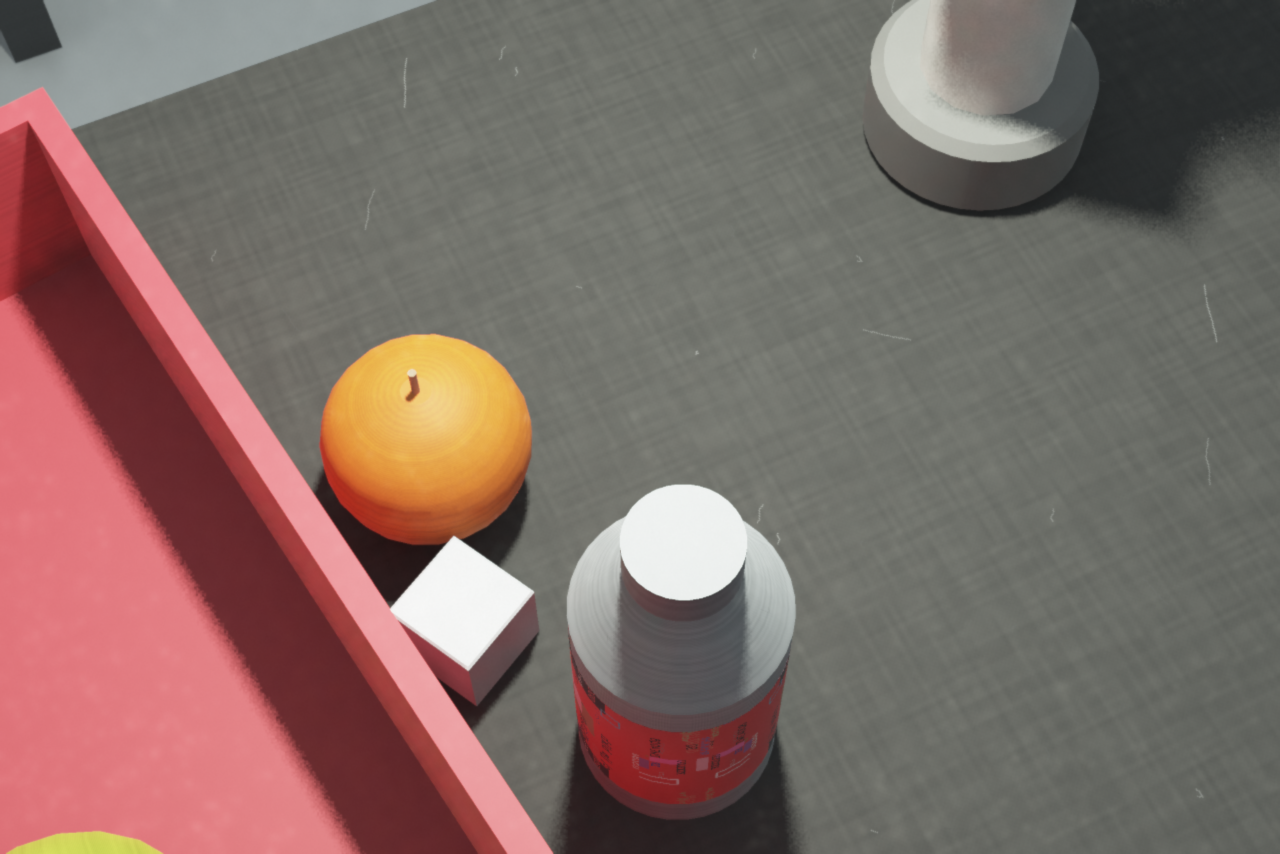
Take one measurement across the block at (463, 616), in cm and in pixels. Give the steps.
True size ≈ 3.9 cm
Endpoints: (417, 579), (515, 659)
Size in the image = √((515 - 417)² + (659 - 579)²) = 127 px
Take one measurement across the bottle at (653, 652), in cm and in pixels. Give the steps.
True size ≈ 5.5 cm
Endpoints: (570, 652), (789, 652)
Size in the image = 789 - 570 = 219 px
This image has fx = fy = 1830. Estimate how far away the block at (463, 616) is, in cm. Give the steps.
Distance = focal length · true size / size in the image = 1830 · 3.9 / 127 = 56.2 cm
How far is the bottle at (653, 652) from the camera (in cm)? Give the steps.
Distance = focal length · true size / size in the image = 1830 · 5.5 / 219 = 46.0 cm
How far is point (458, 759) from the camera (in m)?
0.458
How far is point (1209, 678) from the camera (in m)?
0.547
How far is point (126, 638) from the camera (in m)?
0.552
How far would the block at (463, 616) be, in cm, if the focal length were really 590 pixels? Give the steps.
Distance = focal length · true size / size in the image = 590 · 3.9 / 127 = 18.1 cm
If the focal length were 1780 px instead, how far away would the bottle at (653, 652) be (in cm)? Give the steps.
Distance = focal length · true size / size in the image = 1780 · 5.5 / 219 = 44.7 cm
